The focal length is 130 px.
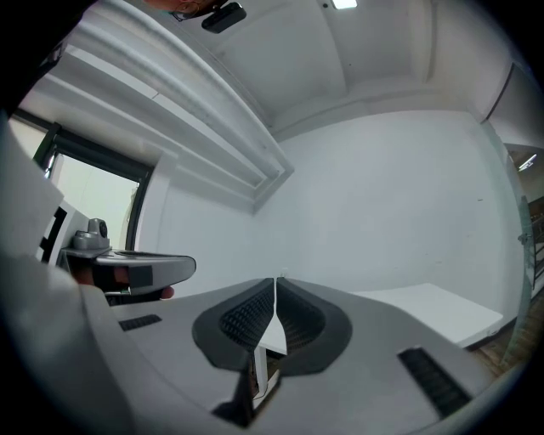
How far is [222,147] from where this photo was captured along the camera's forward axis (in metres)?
1.015

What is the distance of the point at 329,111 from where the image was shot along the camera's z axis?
1423 millimetres

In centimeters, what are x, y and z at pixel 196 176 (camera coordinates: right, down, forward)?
(-63.1, -32.0, 92.0)

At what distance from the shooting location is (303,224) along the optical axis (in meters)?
1.140

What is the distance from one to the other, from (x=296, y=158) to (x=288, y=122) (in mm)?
879

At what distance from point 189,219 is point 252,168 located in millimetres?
832

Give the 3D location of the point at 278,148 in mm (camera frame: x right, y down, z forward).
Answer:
(28, -588, 1042)

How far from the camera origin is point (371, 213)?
34.26 inches

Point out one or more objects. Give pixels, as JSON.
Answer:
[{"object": "tabletop", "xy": [433, 307]}]

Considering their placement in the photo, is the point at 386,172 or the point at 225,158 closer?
the point at 386,172

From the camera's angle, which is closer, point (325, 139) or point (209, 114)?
point (209, 114)

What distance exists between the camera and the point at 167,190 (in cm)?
67.9

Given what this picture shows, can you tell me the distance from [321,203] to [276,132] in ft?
4.629

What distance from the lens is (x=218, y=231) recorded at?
40.44 inches

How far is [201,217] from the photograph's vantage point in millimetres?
913

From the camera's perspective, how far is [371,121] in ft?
3.232

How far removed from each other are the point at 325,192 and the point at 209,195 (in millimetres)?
1003

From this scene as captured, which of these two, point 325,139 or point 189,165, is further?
point 325,139
